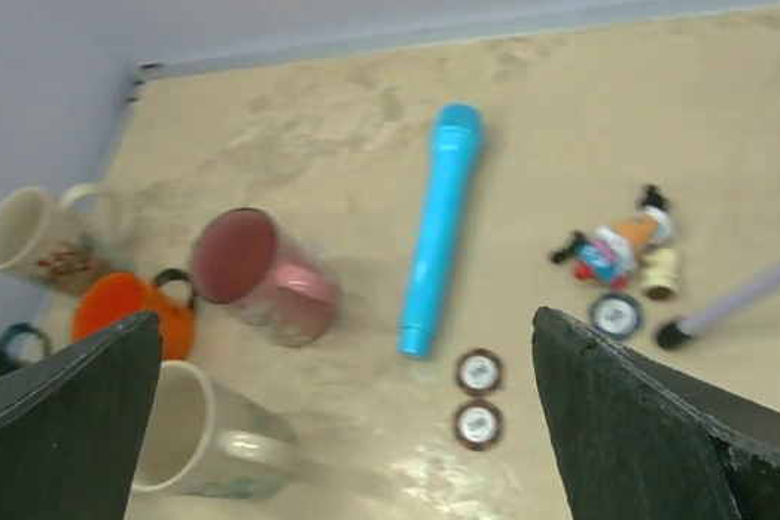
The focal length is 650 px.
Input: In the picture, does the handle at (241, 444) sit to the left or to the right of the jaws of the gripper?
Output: Left
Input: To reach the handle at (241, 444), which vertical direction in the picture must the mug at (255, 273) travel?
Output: Down
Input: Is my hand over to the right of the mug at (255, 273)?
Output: Yes
